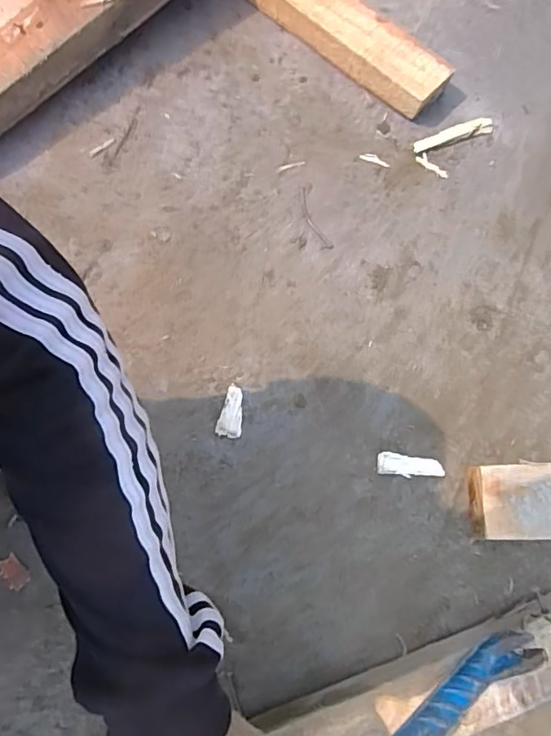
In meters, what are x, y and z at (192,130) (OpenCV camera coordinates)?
(-0.091, -0.261, 0.600)

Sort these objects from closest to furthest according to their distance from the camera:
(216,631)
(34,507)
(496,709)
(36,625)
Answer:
1. (34,507)
2. (216,631)
3. (496,709)
4. (36,625)

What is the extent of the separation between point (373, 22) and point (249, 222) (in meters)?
0.258

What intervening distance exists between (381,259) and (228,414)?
0.733 ft

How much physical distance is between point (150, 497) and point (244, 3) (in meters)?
0.630

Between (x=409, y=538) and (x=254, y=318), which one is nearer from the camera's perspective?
(x=409, y=538)

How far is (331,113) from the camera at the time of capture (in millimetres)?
603

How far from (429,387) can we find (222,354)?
205 millimetres

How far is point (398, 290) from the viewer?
55.4cm

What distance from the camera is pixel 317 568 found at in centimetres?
49.1

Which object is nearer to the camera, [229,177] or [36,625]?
[36,625]

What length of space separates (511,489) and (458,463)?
0.202ft

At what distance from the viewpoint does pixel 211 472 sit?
1.679 feet

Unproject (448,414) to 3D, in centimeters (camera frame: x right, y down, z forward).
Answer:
(16.5, 4.5, 51.7)

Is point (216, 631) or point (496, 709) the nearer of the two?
point (216, 631)

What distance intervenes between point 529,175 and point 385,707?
523mm

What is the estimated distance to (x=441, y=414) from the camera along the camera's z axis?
51.8 cm

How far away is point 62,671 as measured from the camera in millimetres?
477

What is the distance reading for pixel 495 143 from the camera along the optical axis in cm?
59.0

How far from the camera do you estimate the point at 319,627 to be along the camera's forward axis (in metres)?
0.479

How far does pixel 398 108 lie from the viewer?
1.951 ft

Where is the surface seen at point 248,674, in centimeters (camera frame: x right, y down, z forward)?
(-2.3, 25.9, 46.4)

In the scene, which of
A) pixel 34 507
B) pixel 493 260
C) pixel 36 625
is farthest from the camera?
pixel 493 260
